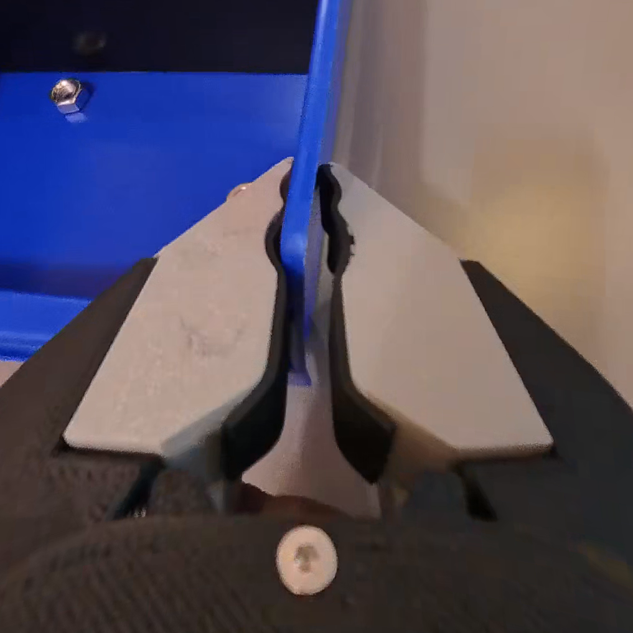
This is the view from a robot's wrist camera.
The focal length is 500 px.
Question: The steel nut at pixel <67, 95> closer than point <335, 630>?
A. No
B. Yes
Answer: A

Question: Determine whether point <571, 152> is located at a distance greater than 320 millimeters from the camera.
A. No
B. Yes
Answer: A

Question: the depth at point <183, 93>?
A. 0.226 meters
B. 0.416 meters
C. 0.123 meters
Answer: A

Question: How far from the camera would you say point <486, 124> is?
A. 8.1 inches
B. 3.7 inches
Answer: A

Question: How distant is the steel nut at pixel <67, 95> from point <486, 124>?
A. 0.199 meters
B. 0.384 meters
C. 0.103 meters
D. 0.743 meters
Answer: A

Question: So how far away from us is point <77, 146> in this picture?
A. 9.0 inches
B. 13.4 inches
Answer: A

